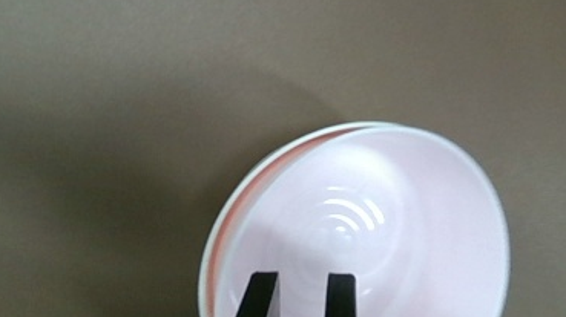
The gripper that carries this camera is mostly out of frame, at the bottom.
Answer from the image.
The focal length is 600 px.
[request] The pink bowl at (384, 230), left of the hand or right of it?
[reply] right
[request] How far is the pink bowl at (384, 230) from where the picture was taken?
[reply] 0.264 m
